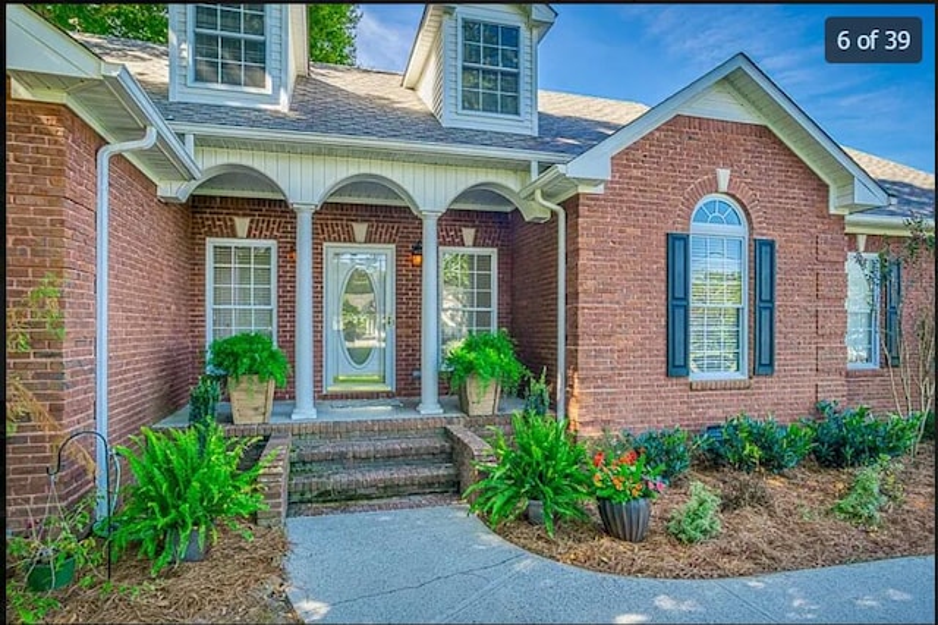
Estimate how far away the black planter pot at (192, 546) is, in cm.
375.0
